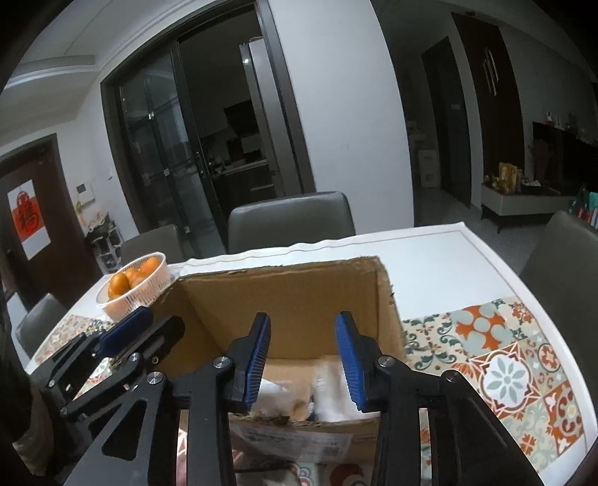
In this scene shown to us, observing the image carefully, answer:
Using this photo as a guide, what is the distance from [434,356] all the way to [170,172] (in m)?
1.89

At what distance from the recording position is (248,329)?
0.880 ft

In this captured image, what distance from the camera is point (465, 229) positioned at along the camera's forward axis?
47.4 centimetres

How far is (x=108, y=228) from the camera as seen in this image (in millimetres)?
1556

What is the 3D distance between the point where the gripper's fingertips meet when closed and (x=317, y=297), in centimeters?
9.7

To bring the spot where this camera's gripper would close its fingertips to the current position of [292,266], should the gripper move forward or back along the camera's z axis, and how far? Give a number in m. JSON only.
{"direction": "forward", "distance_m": 0.089}

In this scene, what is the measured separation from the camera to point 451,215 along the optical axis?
2129 mm

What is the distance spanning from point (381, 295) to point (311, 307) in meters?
0.07

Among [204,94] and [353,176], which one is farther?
[204,94]

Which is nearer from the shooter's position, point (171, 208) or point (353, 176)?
point (353, 176)

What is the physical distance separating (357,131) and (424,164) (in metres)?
2.27

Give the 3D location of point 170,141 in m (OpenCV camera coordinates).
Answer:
(-0.986, -0.866, 1.354)

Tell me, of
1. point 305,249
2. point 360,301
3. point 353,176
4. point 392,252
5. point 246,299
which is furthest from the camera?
point 353,176

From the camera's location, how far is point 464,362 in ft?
0.70

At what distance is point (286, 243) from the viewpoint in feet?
2.07

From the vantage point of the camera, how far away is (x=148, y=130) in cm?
130.6

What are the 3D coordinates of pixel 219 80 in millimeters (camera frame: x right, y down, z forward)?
(-1267, -2705, 2584)

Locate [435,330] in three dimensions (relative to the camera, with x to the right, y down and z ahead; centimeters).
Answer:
(18.6, 10.2, 27.3)

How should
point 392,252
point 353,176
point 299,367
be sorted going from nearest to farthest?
point 299,367 → point 392,252 → point 353,176

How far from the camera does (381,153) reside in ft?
3.81

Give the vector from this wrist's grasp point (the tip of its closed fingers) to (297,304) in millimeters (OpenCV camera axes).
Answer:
(-6, 12, 104)

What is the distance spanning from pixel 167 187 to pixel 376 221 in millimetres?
1586

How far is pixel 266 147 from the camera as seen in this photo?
58.05 inches

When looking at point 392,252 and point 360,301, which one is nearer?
point 360,301

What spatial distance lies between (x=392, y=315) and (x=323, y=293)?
3.63 inches

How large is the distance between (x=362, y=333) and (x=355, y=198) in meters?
1.19

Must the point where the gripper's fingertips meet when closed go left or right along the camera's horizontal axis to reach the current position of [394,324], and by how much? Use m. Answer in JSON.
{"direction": "right", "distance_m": 0.056}
